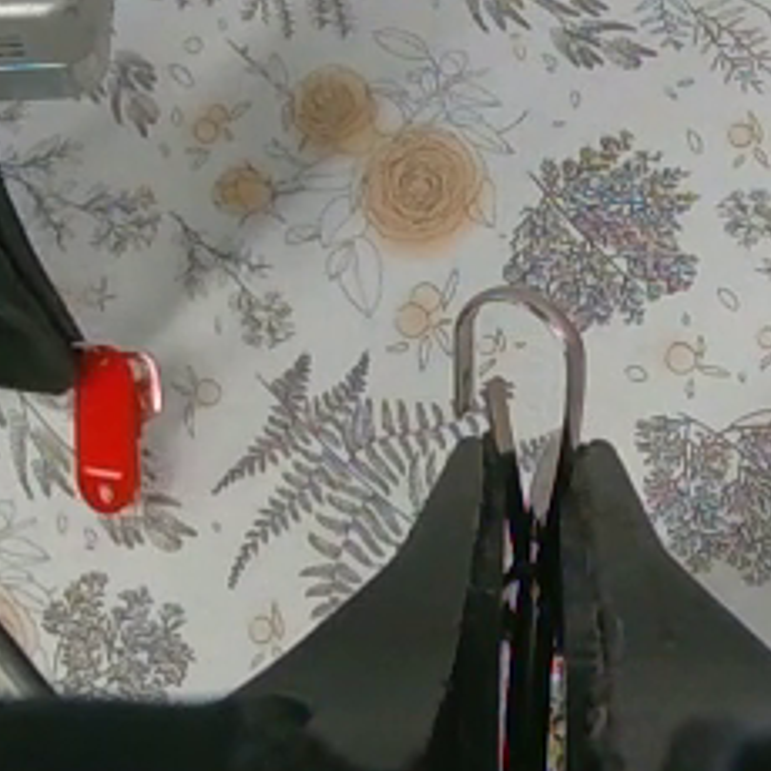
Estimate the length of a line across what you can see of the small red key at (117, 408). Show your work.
True span ≈ 4.7 cm
Endpoints: (117, 350), (117, 514)
Span in pixels = 514 − 350 = 164 px
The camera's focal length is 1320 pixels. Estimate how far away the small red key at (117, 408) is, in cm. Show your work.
Depth = focal length × true span ÷ span in pixels = 1320 × 4.7 ÷ 164 = 37.8 cm
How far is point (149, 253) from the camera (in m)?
0.42
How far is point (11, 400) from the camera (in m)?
0.41
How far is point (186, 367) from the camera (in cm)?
40.2
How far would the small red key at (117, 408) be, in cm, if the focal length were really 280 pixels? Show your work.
Depth = focal length × true span ÷ span in pixels = 280 × 4.7 ÷ 164 = 8.0 cm
